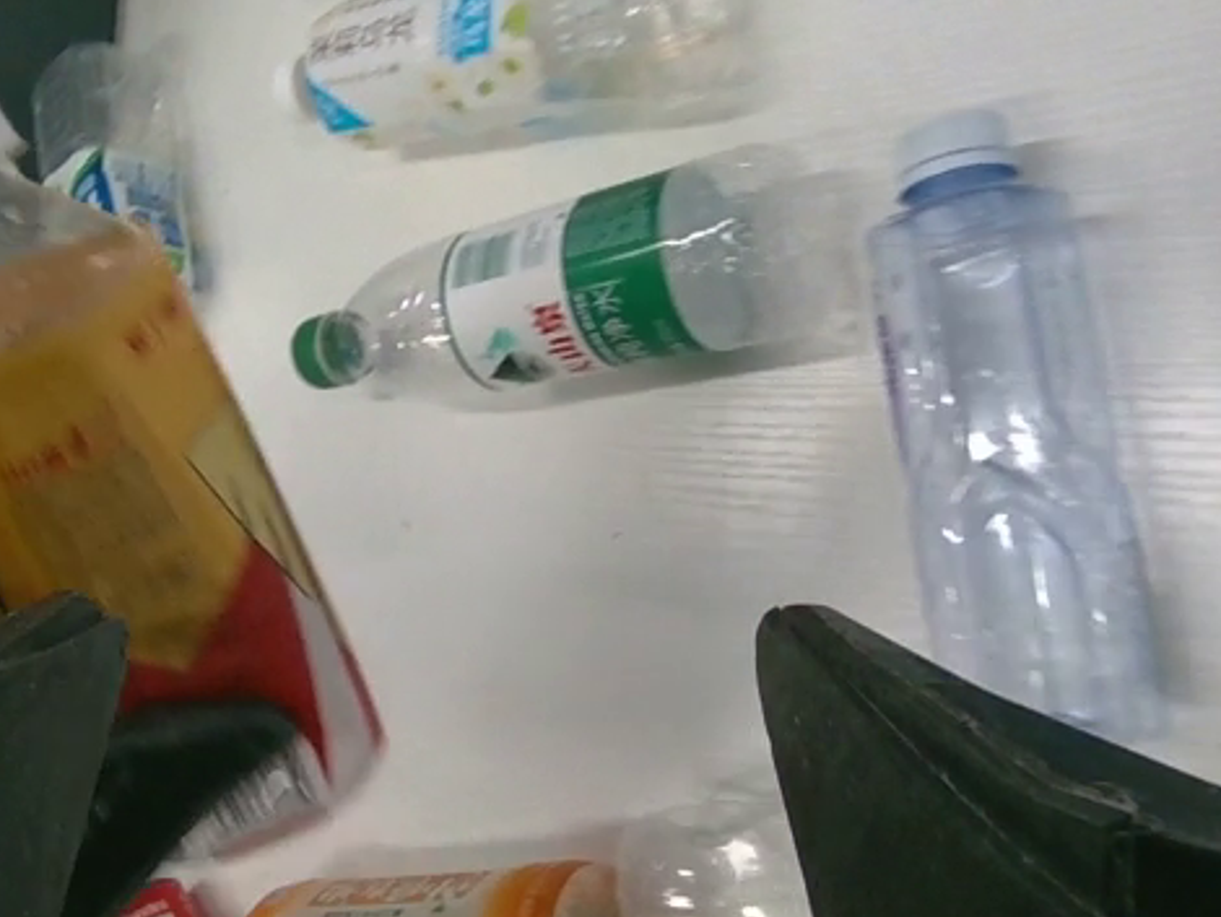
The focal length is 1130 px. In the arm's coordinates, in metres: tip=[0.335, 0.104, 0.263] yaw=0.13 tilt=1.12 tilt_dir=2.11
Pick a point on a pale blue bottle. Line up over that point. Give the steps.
Pale blue bottle: pixel (993, 367)
Going straight down, the gripper lands at: (969, 588)
Error right in the picture ≈ 0.011 m
Error up in the picture ≈ 0.067 m
Picture right, in the arm's axes = (cos(yaw), sin(yaw)) = (cos(0.13), sin(0.13)) = (0.992, 0.130)
Picture up, in the arm's axes = (-sin(yaw), cos(yaw)) = (-0.130, 0.992)
Move = error right · picture right + error up · picture up = 0.011 · (0.992, 0.130) + 0.067 · (-0.130, 0.992) = (0.002, 0.068) m
New position = tip + move = (0.335, 0.104) + (0.002, 0.068) = (0.337, 0.172) m
Distance to move = √(0.002² + 0.068²) = 0.068 m
Already lined up (within 0.02 m)? 0.068 ≥ 0.02, so no
